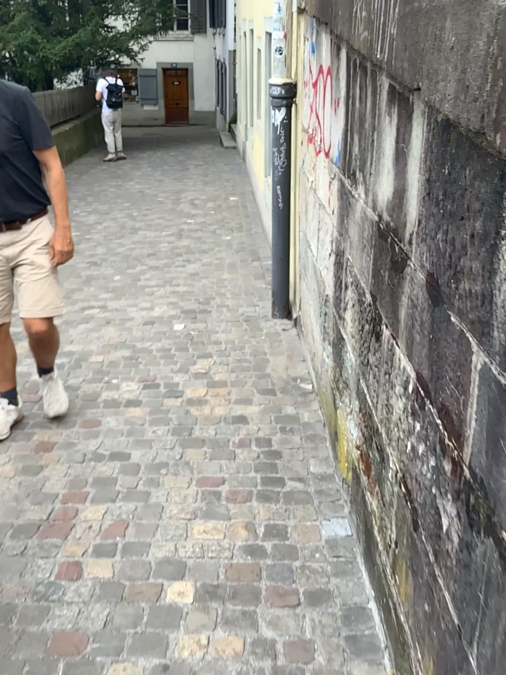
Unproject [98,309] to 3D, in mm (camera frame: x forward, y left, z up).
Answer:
(4823, 1004, 180)

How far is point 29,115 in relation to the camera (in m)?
2.74

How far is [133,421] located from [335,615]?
1461mm

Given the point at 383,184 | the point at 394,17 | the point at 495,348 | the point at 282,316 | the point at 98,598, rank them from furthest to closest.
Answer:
1. the point at 282,316
2. the point at 98,598
3. the point at 383,184
4. the point at 394,17
5. the point at 495,348

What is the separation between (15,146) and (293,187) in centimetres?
193

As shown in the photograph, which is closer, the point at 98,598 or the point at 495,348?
the point at 495,348

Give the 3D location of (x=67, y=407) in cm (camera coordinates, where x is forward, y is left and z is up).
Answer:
(339, 85, -32)

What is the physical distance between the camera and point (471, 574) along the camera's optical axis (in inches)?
46.3

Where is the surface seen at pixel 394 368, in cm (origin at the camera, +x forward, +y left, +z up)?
(169, -32, -7)

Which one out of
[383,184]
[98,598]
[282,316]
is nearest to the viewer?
[383,184]

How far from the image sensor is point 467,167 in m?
1.15

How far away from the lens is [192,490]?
268 centimetres

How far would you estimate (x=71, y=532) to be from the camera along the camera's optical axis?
244 cm

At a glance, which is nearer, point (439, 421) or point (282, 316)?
point (439, 421)

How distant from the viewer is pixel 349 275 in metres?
2.38

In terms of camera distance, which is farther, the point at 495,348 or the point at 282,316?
the point at 282,316

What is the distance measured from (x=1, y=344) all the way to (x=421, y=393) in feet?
6.62

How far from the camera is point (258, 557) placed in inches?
90.6

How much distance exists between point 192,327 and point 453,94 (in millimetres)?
3489

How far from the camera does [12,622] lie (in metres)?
2.03

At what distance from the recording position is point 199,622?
2020 millimetres

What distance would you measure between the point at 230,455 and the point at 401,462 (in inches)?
53.1

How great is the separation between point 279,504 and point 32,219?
142 centimetres
